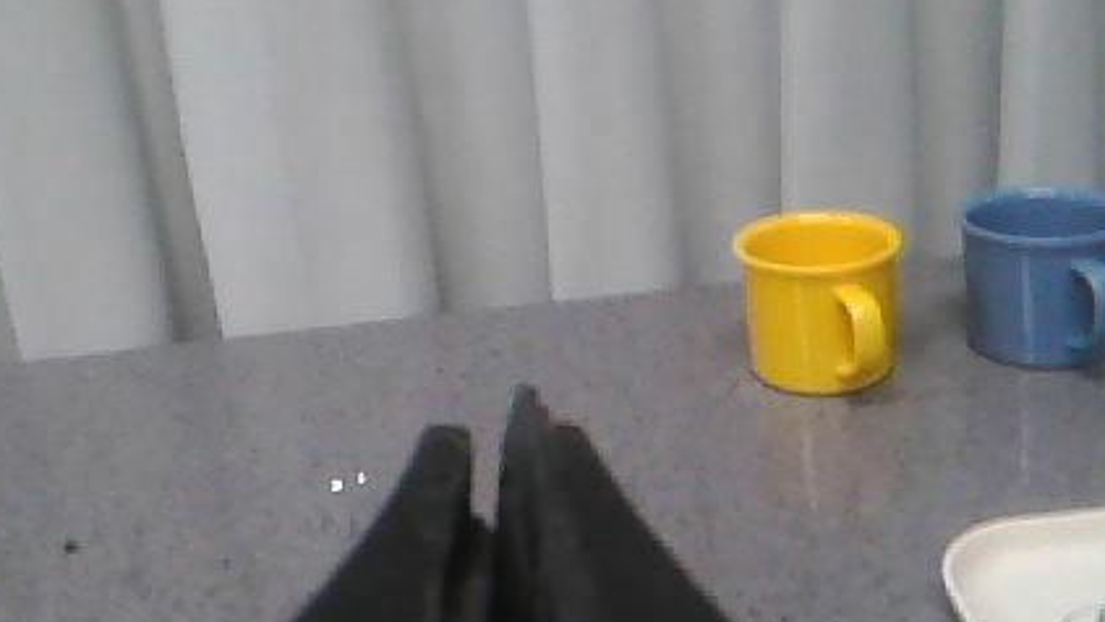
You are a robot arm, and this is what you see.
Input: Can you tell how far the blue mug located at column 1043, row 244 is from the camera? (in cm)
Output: The range from the camera to the blue mug located at column 1043, row 244 is 57.8 cm.
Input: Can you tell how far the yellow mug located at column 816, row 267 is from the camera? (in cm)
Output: The range from the camera to the yellow mug located at column 816, row 267 is 63.7 cm.
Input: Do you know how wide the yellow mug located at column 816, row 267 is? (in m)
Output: Side to side, the width of the yellow mug located at column 816, row 267 is about 0.068 m.
